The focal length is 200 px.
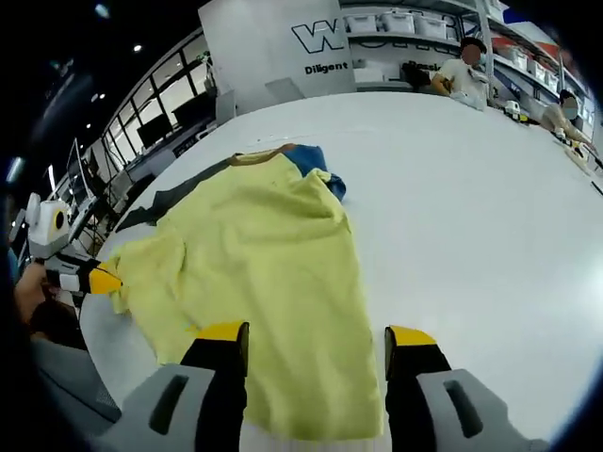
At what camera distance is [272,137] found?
440 mm

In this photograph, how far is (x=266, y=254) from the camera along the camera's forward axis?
0.178 metres

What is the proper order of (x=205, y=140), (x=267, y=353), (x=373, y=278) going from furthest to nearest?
(x=205, y=140) → (x=373, y=278) → (x=267, y=353)

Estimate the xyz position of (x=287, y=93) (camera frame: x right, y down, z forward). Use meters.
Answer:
(-0.244, -1.379, 1.547)

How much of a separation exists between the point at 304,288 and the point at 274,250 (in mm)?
50

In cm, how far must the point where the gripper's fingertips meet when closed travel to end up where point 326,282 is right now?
3.0

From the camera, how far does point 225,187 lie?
0.970 feet

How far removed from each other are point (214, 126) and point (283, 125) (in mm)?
1884

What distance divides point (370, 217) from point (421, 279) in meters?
0.079

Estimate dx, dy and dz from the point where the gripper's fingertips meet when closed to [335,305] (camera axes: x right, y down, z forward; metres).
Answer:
(0.005, -0.006, 0.008)

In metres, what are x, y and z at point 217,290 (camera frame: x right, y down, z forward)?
(-0.088, 0.049, 0.162)

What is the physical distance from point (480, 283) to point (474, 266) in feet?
0.055

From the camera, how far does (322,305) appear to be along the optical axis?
13.8 cm

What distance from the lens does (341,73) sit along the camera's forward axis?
1.791 meters

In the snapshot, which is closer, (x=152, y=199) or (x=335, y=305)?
(x=335, y=305)

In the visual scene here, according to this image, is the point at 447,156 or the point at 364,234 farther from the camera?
the point at 447,156

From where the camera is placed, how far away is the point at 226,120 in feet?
5.489

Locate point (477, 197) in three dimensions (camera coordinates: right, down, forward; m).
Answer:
(0.197, -0.047, 0.175)

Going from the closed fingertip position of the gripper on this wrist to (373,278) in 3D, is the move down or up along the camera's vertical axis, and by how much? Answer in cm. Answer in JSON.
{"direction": "up", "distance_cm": 2.3}

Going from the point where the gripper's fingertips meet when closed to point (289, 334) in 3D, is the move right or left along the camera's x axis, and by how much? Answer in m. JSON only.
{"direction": "left", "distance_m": 0.028}

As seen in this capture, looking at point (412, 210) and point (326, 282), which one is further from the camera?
point (412, 210)

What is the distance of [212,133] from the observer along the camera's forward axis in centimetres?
77.6

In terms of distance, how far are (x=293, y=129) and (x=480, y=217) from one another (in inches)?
17.43

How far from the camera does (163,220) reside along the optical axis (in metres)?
0.286

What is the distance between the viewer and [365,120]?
407mm

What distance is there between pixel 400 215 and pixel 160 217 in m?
0.398

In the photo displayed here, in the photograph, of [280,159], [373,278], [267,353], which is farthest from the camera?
[280,159]
